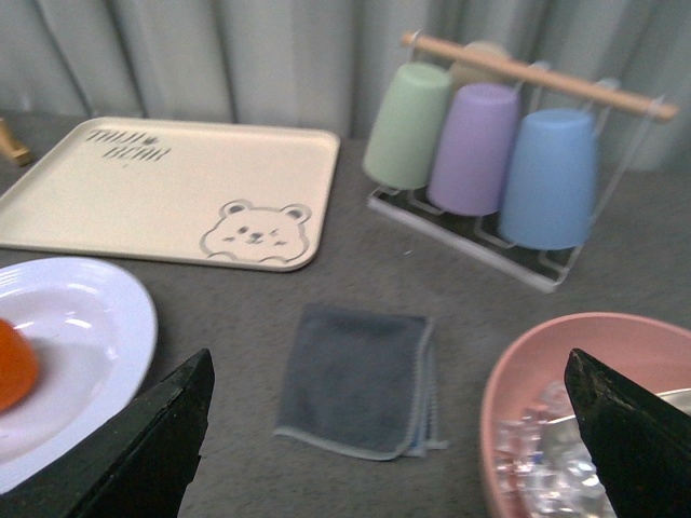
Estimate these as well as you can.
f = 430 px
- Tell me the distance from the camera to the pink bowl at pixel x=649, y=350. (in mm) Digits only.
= 294
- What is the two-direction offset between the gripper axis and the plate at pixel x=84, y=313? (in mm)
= 249 left, then 166 down
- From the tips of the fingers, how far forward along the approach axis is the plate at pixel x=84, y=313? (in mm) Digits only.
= 240
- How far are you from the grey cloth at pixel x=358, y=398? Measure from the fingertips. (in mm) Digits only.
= 255
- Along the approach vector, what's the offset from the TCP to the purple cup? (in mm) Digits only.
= 309
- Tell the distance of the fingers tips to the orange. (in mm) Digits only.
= 350
